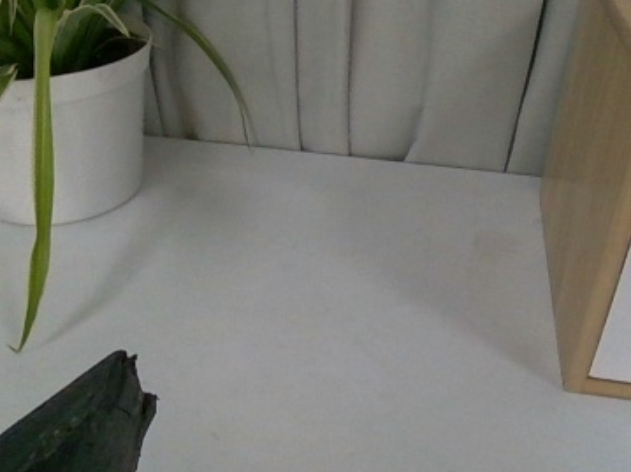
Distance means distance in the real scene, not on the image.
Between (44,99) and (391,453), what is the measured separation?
296 mm

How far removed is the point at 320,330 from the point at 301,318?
0.019 m

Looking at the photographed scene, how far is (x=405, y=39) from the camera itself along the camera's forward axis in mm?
619

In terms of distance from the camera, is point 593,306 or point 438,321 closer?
point 593,306

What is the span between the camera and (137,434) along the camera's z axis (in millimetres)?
102

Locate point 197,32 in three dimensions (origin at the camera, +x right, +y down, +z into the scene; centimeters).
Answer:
(-10.6, -18.5, 64.9)

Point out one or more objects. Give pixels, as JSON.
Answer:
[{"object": "cabinet", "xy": [607, 169]}]

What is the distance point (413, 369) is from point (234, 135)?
1.186 feet

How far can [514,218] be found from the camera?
0.618 meters

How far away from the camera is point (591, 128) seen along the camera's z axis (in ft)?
1.482

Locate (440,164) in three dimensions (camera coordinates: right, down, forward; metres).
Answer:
(0.124, -0.071, 0.691)

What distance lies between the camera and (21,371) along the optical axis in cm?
45.0

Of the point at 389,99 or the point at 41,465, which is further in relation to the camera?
the point at 389,99

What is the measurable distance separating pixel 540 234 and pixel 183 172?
0.337 m

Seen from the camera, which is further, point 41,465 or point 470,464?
point 470,464

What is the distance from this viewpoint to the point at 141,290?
52.2 centimetres

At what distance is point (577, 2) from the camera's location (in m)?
0.561

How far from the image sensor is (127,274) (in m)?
0.539
